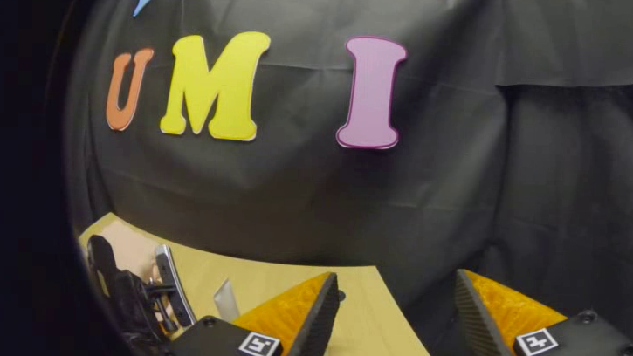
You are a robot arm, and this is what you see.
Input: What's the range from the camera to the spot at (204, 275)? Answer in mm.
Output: Approx. 703 mm.
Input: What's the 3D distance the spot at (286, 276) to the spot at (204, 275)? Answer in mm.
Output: Approx. 234 mm.
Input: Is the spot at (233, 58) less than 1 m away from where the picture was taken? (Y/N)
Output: Y.
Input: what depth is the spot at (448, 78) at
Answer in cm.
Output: Approx. 72.8 cm.
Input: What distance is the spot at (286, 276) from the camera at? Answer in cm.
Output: Approx. 75.3 cm.
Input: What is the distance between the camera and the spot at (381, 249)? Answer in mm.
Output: Approx. 821 mm.
